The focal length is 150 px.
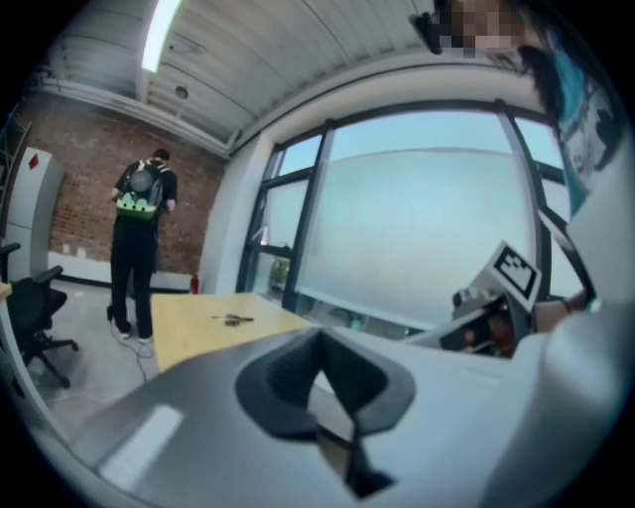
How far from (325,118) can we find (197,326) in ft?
6.943

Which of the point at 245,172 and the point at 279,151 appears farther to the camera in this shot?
the point at 279,151

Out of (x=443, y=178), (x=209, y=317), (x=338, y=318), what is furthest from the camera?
(x=338, y=318)

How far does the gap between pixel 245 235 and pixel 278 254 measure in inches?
27.24

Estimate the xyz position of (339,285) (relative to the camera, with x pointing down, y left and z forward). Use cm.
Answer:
(24.8, -16.5, 114.0)

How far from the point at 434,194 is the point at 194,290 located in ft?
9.641

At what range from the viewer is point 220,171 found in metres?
2.362

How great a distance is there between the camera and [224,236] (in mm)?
1671

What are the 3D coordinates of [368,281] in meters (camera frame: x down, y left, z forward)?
(0.198, -0.355, 1.022)

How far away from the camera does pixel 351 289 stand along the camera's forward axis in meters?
1.082

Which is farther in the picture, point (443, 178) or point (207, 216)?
point (207, 216)

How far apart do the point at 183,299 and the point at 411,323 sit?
1330 mm

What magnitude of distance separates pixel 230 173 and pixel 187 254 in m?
1.591

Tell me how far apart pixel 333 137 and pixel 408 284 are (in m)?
1.648

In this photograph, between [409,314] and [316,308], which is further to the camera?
[316,308]

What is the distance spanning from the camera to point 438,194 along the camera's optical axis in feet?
2.713

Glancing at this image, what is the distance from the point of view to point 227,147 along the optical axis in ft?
6.568

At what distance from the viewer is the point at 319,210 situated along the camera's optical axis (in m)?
1.356

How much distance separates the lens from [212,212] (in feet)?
7.568

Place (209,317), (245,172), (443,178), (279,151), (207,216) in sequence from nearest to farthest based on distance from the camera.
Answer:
(209,317) < (443,178) < (245,172) < (279,151) < (207,216)

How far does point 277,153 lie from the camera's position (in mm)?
1943

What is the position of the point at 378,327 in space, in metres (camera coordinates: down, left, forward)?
(0.555, -0.445, 1.002)

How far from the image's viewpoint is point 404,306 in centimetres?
86.5
